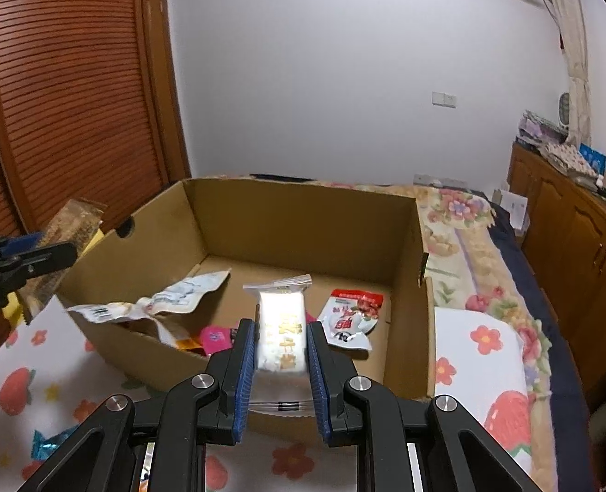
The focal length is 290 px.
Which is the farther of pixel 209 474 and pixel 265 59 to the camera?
pixel 265 59

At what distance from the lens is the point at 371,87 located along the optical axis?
64.00 inches

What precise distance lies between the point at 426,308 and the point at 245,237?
10.60 inches

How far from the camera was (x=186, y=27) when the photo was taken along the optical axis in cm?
153.3

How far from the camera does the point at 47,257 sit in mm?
128

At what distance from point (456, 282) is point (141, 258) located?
30.99 inches

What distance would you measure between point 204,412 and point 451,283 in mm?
819

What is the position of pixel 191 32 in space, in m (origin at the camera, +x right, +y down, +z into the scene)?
(-0.785, -1.609, 1.557)

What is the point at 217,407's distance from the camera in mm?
67

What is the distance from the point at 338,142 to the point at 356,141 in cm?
12.8

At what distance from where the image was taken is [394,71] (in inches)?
60.20

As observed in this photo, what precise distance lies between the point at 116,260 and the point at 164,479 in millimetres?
281

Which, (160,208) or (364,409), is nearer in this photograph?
(364,409)

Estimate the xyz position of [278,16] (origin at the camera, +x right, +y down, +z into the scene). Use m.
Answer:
(-0.121, -1.530, 1.435)

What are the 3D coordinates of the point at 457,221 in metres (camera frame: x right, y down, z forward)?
(0.633, -0.103, 1.035)

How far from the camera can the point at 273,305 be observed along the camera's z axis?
0.12m

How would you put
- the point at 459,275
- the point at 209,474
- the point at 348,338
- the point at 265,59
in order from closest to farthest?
the point at 209,474, the point at 348,338, the point at 459,275, the point at 265,59

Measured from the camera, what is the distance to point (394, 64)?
149.9 cm

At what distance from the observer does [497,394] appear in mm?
209

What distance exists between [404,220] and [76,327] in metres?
0.44

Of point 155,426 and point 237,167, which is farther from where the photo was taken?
point 237,167

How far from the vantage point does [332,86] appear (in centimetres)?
167.6

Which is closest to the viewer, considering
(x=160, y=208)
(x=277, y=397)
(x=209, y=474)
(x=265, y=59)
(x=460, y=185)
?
(x=277, y=397)
